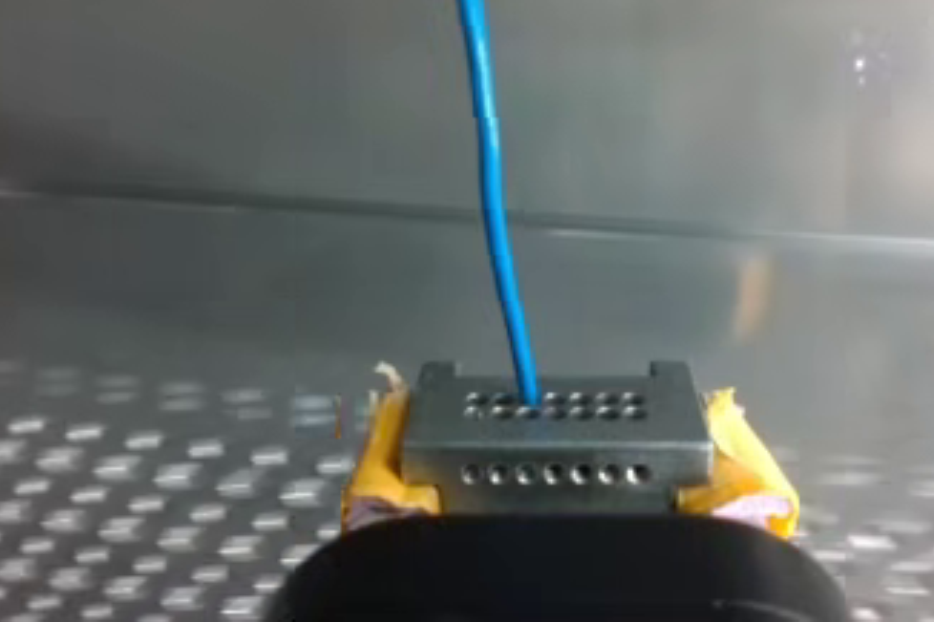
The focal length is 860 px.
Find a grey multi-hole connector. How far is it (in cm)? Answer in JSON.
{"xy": [597, 451], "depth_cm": 11.0}
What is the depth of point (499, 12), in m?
0.196
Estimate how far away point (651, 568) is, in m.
0.079
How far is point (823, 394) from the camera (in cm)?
20.2
